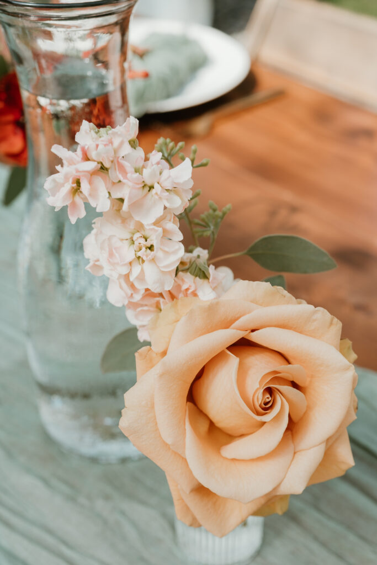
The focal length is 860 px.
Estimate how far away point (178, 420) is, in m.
0.462
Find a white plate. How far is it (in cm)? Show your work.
Position in the image: (210, 73)
Edge pixels: (130, 26), (238, 84)
Size in pixels = √((238 − 130)² + (84 − 26)²) = 123 px
True size ≈ 20.0 cm
Distance = focal length × true size / size in pixels = 860 × 20.0 / 123 = 139.8 cm
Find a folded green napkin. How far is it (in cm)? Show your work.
Position in the image: (163, 69)
Edge pixels: (129, 109), (191, 39)
Size in pixels = √((191 − 129)² + (109 − 39)²) = 94 px
True size ≈ 14.1 cm
Distance = focal length × true size / size in pixels = 860 × 14.1 / 94 = 129.0 cm
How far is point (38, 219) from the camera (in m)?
0.616
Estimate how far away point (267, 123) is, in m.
1.278
